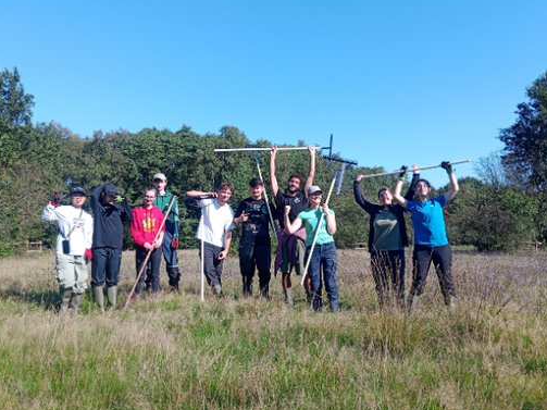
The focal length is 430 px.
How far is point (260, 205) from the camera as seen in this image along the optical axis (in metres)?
6.48

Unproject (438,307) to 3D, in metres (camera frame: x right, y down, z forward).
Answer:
(1.81, 1.12, 4.69)

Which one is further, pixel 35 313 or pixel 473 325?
pixel 35 313

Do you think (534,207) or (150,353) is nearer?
(150,353)

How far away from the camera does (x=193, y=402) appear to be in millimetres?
2876

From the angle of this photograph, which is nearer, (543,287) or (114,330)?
(114,330)

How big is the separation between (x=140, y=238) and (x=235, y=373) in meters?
3.65

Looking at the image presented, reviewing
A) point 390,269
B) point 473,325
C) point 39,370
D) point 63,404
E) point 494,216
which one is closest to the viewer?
point 63,404

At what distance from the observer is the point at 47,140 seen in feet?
123

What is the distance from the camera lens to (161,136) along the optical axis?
38489 millimetres

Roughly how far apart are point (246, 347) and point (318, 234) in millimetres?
2080

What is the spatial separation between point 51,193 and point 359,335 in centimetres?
3078

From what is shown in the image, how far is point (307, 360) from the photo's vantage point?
346 cm

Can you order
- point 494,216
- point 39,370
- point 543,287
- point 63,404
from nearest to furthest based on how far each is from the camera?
point 63,404 < point 39,370 < point 543,287 < point 494,216

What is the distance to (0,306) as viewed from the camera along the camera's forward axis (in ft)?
19.8

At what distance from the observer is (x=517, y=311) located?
179 inches

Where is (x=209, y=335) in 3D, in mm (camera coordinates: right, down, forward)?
(-683, 1388, 4514)

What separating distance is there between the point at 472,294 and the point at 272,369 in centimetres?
284

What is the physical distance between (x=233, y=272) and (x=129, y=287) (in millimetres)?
3068

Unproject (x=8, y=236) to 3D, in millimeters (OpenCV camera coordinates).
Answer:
(-15115, 1798, 24094)

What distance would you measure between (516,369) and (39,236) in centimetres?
3127

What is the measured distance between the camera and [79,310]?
5.70 m

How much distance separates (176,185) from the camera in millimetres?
37117
